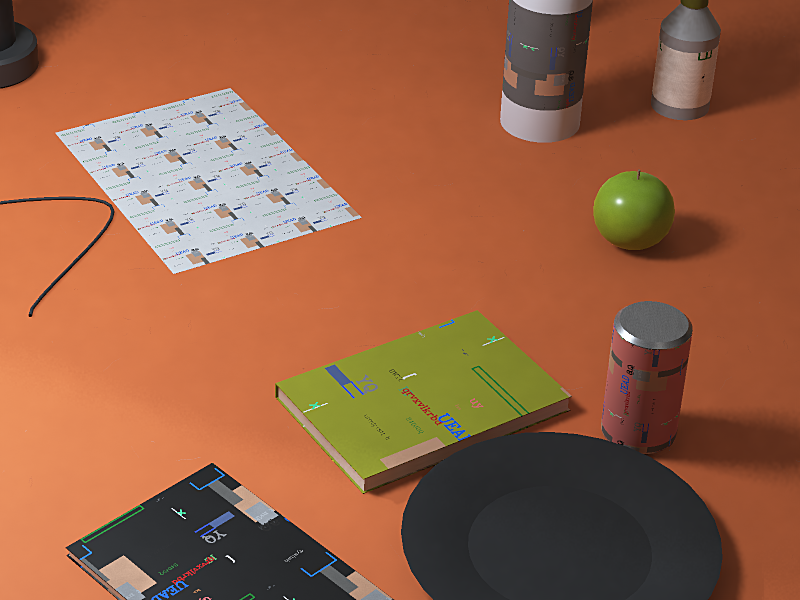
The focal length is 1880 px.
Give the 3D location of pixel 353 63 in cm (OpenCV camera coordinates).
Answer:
(-5.4, -27.3, 217.0)

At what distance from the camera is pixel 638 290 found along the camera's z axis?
5.987 ft

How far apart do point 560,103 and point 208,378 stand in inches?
21.66

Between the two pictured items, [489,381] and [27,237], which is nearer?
[489,381]

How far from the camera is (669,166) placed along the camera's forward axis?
2011 millimetres

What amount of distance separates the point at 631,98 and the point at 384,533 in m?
0.773

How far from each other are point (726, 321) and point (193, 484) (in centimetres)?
54.8

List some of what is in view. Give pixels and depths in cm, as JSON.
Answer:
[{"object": "plate", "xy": [558, 524], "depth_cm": 154.7}, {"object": "book", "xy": [420, 399], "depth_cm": 165.1}]

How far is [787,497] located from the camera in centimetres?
158.9

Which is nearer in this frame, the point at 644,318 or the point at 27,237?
the point at 644,318

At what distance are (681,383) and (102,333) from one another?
1.757ft

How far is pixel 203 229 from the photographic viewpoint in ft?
6.181

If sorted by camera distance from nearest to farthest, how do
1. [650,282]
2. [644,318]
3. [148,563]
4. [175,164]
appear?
[148,563] < [644,318] < [650,282] < [175,164]

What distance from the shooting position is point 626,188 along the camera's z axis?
1.840 meters

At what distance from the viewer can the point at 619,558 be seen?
1517 millimetres

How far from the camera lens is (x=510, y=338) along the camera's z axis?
1756mm

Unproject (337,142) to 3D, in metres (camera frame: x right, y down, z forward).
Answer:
(-0.067, -0.170, 2.028)

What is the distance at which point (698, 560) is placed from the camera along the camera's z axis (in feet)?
4.934
